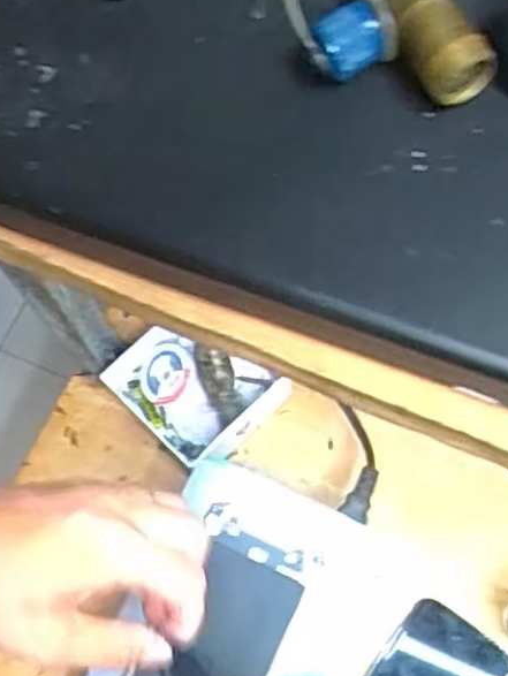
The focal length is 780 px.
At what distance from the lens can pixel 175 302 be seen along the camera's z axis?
0.709ft

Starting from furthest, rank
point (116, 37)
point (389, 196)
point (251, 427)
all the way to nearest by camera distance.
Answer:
point (251, 427) > point (116, 37) > point (389, 196)

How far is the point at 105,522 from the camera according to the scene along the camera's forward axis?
1.175ft

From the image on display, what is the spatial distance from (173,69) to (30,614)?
236 mm

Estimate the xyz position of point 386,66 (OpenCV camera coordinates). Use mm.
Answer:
(34, -69, 204)

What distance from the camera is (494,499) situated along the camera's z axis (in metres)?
0.572

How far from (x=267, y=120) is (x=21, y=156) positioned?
65 millimetres

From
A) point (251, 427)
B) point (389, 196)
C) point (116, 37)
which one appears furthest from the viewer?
point (251, 427)

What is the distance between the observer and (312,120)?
0.206 metres

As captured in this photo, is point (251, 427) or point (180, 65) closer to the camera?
point (180, 65)

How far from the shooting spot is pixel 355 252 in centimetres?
19.4

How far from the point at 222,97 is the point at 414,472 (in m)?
0.420

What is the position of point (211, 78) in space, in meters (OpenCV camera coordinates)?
(-0.011, -0.068, 0.214)

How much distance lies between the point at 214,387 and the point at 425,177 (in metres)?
0.411

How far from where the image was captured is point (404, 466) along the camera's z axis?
57.7 cm

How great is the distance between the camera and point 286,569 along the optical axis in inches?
17.23

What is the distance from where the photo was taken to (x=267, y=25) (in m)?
0.215

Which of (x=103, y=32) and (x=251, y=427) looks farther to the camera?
(x=251, y=427)

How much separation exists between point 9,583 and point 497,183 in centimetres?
25.9

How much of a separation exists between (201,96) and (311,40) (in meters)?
0.034

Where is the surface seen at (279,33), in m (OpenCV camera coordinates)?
(0.007, -0.080, 0.213)

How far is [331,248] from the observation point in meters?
0.195
